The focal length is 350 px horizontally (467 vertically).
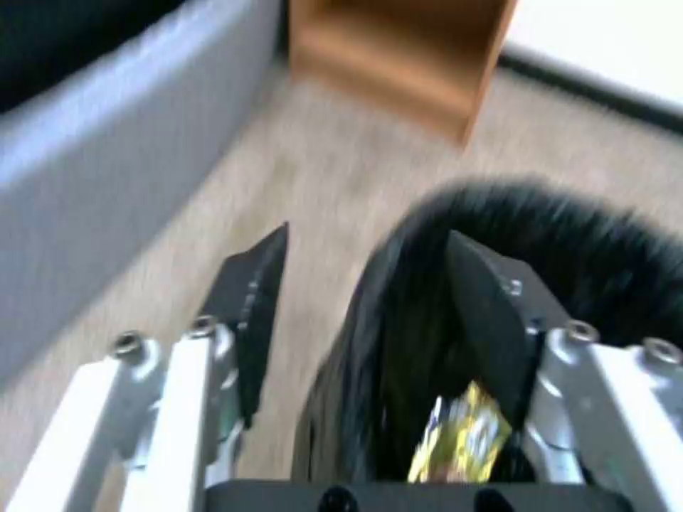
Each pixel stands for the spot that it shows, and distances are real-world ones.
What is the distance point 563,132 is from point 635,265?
67.7cm

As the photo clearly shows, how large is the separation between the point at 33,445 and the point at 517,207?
0.482 meters

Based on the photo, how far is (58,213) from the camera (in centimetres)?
35.2

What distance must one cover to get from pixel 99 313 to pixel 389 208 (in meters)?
0.434

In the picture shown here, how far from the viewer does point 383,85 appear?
0.697 metres

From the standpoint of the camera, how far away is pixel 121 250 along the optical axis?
17.55 inches

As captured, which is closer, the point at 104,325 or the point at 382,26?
the point at 104,325

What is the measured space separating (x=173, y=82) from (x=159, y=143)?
60 mm

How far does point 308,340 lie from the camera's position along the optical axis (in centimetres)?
45.2

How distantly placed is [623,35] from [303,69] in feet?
2.333

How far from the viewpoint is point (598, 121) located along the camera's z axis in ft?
2.687

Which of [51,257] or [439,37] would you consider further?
[439,37]

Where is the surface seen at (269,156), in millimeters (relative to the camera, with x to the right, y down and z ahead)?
(-128, -133, 622)

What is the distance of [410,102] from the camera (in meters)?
0.694

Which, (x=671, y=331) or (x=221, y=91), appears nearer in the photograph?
(x=671, y=331)

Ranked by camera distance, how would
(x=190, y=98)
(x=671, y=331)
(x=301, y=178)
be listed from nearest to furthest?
1. (x=671, y=331)
2. (x=190, y=98)
3. (x=301, y=178)

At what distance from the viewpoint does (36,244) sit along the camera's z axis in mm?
345

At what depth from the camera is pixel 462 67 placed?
2.387 ft

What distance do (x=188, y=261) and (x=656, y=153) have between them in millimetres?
986

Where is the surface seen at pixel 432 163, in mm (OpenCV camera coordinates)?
(176, -132, 665)

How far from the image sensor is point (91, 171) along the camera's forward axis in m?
0.367

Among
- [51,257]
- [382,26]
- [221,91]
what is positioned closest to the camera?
[51,257]

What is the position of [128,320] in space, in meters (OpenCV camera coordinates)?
(-0.268, 0.061, 0.433)
